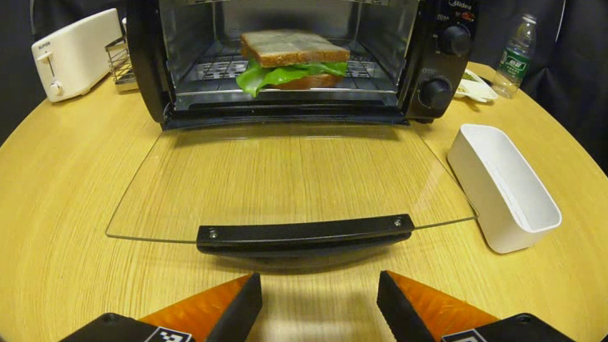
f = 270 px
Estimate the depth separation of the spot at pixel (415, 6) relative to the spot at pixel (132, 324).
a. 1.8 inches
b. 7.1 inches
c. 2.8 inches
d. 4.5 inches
d
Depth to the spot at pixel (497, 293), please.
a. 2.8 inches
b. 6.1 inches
b
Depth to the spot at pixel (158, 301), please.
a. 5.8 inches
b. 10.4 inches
a
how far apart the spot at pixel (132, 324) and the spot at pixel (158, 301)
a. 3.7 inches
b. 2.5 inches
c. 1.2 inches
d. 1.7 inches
a
